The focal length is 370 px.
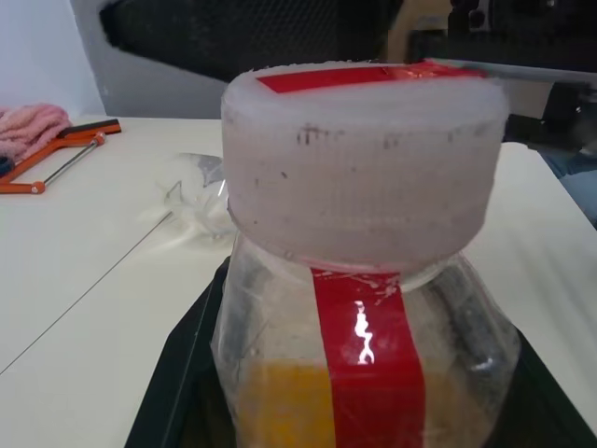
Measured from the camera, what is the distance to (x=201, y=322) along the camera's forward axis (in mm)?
68

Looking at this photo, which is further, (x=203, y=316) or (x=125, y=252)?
(x=125, y=252)

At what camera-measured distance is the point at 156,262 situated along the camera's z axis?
12.47 inches

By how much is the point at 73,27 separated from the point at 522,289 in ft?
2.841

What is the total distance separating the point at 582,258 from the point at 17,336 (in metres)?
0.430

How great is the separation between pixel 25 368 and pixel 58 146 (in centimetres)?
46.0

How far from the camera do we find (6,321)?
10.32 inches

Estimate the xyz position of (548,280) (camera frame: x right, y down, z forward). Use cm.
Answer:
(18.8, 4.2, 27.7)

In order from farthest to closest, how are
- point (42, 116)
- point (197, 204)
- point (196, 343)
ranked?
point (42, 116) > point (197, 204) > point (196, 343)

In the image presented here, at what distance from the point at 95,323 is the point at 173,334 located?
0.231 meters

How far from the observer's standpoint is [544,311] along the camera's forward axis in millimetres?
251

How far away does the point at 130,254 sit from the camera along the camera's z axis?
1.080 feet

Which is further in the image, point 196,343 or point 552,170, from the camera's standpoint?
point 552,170

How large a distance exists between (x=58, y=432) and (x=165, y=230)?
197 mm

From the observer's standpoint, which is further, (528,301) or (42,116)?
(42,116)

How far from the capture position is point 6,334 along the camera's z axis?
25.2cm

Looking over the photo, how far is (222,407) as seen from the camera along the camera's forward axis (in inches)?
2.49

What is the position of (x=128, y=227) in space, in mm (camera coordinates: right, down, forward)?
(-172, 2, 368)

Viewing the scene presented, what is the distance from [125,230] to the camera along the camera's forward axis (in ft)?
1.191

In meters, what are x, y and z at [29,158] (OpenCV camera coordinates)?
(-0.385, -0.096, 0.519)

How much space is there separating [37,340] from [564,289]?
0.373 meters

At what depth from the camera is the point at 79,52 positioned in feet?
2.404

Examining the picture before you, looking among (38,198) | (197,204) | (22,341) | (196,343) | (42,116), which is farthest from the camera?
(42,116)
